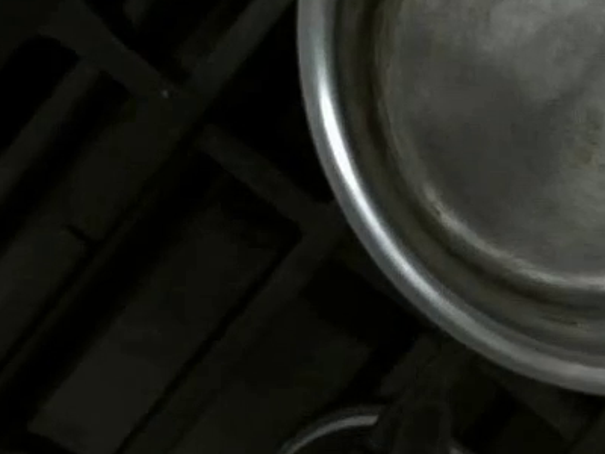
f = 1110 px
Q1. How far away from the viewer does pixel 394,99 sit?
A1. ~31.5 centimeters

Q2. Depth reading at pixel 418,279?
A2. ~24.8 centimeters

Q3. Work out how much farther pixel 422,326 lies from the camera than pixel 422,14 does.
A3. ~5.2 centimeters

